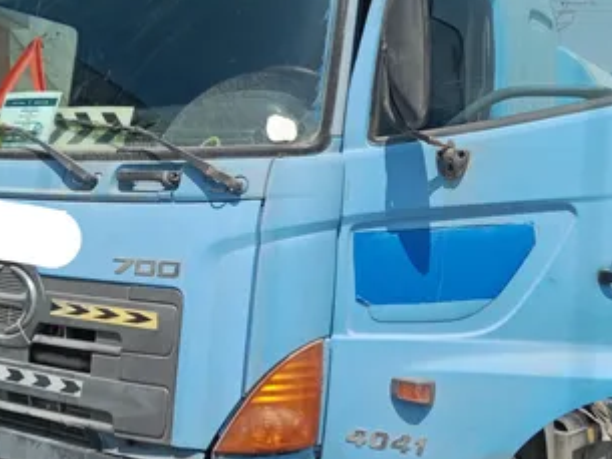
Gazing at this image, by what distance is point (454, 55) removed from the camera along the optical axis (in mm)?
3206

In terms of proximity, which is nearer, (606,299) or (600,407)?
(606,299)

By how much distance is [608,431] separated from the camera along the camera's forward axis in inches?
156

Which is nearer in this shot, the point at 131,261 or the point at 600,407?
the point at 131,261

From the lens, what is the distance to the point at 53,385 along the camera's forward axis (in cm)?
294

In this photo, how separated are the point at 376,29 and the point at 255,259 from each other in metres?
0.86

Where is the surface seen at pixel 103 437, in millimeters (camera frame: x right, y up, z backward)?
(-608, -628, -2874)

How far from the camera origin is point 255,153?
112 inches

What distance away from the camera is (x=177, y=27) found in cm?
326

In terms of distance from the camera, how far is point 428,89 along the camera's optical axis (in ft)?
9.47

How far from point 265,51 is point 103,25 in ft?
2.31

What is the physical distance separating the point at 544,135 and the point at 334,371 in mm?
1066

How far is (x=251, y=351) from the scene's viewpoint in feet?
8.88

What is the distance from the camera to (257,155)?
9.29 feet

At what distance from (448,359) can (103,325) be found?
106 centimetres

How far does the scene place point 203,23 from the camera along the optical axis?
3.21 meters

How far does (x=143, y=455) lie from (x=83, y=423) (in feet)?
0.74

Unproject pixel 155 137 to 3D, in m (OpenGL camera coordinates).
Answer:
(-0.47, 0.29, -2.98)

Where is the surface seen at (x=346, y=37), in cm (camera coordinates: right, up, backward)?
(13, 61, -297)

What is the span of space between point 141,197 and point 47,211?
0.38 meters

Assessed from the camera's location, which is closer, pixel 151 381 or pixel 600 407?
pixel 151 381
